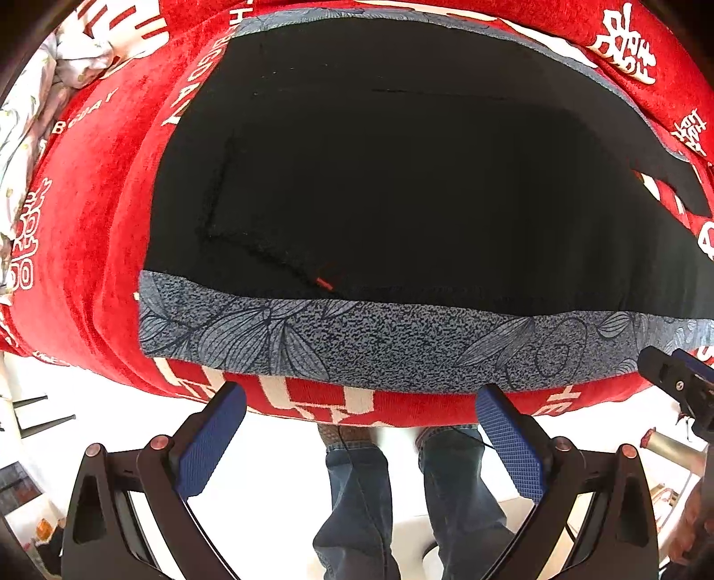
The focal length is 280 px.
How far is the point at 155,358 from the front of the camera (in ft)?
0.513

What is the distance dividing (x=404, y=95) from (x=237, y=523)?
38.14 inches

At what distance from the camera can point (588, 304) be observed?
0.131 m

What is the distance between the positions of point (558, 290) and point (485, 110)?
4.93 inches

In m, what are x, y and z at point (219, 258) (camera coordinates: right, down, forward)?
(-0.081, -0.026, 0.144)

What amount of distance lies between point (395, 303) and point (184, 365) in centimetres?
14.3

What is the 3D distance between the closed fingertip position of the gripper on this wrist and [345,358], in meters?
0.015

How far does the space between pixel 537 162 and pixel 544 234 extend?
50 millimetres

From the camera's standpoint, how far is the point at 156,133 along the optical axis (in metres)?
0.162

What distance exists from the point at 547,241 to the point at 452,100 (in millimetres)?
110

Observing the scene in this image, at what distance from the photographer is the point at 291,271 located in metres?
0.141

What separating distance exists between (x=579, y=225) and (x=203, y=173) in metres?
0.247

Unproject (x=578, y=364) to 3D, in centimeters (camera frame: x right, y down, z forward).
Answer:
(14.7, 4.1, 13.8)

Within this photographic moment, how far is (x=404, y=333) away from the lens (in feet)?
0.452

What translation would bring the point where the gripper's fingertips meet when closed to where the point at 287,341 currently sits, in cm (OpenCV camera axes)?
(-3.9, -1.4, 1.5)

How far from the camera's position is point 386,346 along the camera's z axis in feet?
0.458

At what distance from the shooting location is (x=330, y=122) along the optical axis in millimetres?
142

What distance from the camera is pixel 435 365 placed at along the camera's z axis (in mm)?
142

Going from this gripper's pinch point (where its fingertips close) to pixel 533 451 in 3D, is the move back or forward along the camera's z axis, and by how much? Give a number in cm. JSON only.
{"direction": "back", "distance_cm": 7.1}

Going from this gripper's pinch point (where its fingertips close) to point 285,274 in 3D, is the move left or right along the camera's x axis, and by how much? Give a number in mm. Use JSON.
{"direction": "left", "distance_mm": 38}

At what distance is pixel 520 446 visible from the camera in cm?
6.8

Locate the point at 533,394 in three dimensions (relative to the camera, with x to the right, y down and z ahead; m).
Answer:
(0.114, 0.059, 0.147)

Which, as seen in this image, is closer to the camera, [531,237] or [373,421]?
[531,237]
